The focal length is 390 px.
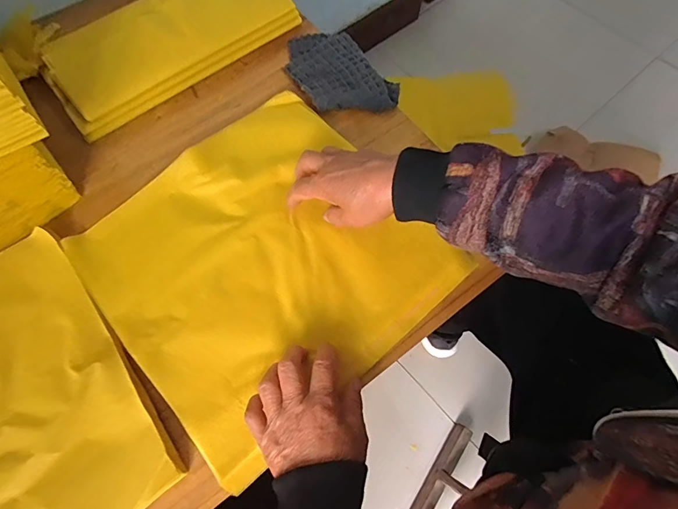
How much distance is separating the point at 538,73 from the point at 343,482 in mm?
1508

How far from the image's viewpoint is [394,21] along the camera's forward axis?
111.4 centimetres

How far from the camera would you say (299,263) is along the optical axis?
1.353 feet

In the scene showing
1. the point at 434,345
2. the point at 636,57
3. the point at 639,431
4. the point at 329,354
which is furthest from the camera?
the point at 636,57

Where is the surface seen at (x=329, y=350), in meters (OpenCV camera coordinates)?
(-0.009, 0.089, 0.361)

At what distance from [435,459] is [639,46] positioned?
1268 millimetres

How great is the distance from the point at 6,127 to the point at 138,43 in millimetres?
201

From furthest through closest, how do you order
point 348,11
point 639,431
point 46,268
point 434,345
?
1. point 348,11
2. point 434,345
3. point 46,268
4. point 639,431

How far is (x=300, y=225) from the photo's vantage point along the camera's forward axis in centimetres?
42.9

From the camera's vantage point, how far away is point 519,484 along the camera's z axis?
1.100ft

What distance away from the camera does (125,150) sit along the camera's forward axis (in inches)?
18.47

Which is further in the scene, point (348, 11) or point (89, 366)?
point (348, 11)

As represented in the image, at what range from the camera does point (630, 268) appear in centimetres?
27.0

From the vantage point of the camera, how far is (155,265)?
40.5cm

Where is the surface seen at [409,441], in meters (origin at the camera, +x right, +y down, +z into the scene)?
(0.141, 0.374, 0.779)

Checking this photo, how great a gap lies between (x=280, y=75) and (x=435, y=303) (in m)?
0.352

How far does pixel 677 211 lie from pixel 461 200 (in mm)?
135

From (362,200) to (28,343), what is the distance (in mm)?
348

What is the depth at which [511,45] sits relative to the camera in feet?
4.435

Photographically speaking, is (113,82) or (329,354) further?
(113,82)

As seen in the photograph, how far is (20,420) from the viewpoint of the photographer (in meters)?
0.352

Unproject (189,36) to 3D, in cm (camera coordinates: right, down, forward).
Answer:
(-18.9, -27.4, 49.2)

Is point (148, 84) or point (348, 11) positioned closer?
point (148, 84)
